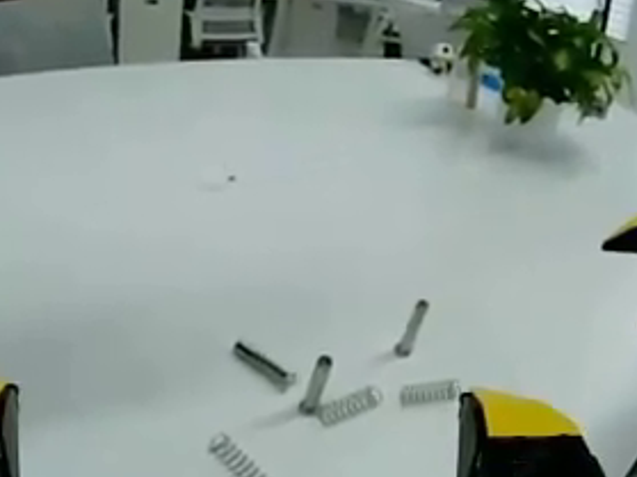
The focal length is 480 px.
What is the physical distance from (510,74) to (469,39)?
155mm

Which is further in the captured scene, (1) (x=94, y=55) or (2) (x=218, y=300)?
(1) (x=94, y=55)

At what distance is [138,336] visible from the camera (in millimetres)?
391

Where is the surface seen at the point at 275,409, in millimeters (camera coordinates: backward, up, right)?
(-360, -134, -30)

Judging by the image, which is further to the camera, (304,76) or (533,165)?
(304,76)

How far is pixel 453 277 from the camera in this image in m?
0.545

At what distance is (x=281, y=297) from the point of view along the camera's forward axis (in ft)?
1.545

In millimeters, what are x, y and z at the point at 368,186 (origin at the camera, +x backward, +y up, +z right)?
(-705, 76, 74)

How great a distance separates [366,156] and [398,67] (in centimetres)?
75.7

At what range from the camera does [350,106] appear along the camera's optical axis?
3.338 feet

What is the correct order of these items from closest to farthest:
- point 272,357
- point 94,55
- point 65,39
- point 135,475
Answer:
point 135,475 → point 272,357 → point 65,39 → point 94,55

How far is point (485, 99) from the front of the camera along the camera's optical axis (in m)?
1.281

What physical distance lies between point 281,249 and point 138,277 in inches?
6.36

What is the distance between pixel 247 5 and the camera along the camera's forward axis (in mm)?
2966

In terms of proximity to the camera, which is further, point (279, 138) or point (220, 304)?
point (279, 138)

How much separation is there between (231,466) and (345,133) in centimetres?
67.1

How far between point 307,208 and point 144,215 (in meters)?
0.205

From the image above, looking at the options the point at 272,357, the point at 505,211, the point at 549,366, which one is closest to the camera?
the point at 272,357

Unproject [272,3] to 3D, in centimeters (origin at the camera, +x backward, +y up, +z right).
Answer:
(-326.9, 173.8, -30.7)

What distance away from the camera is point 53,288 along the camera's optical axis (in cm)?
41.0

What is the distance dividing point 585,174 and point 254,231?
744 millimetres

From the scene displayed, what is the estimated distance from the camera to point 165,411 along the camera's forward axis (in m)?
0.336

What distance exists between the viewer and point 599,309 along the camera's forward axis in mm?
529
